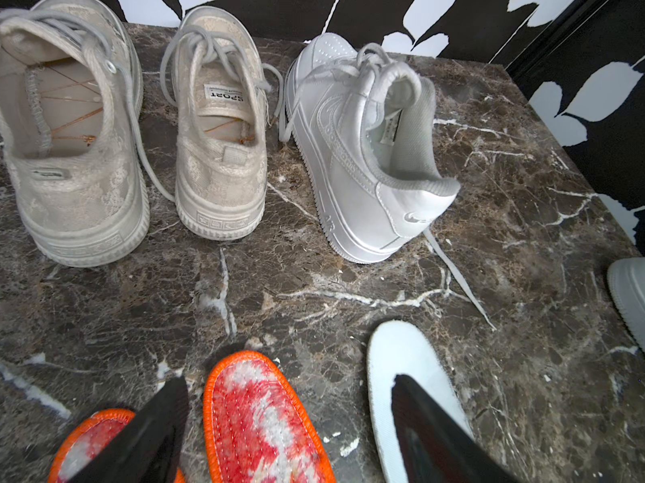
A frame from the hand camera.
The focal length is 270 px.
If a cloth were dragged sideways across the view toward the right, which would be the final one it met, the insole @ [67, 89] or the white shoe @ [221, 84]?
The white shoe.
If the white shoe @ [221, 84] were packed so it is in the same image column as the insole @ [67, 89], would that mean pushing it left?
Yes.
